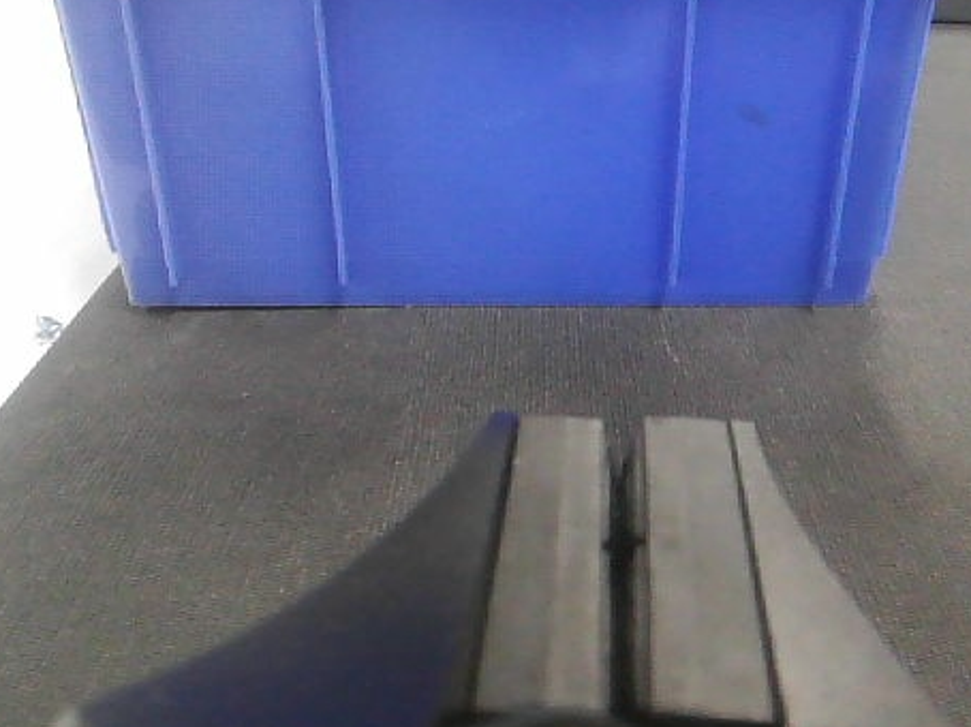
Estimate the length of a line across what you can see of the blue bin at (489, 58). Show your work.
Actual size ≈ 31.5 cm
Edges: (67, 58), (922, 58)
Size in the image = 922 - 67 = 855 px
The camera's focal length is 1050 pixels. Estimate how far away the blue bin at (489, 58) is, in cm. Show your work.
Distance = focal length * actual size / size in the image = 1050 * 31.5 / 855 = 38.7 cm
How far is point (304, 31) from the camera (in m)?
0.38
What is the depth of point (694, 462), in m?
0.11
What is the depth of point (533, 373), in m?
0.40
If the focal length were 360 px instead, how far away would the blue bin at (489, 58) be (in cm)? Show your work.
Distance = focal length * actual size / size in the image = 360 * 31.5 / 855 = 13.3 cm
